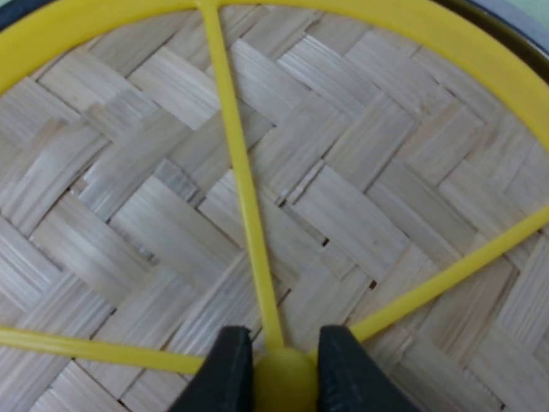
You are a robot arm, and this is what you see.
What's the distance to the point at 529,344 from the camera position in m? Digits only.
0.133
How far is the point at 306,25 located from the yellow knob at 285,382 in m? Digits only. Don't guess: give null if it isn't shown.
0.098
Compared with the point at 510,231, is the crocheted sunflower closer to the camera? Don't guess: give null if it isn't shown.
null
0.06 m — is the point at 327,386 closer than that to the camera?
no
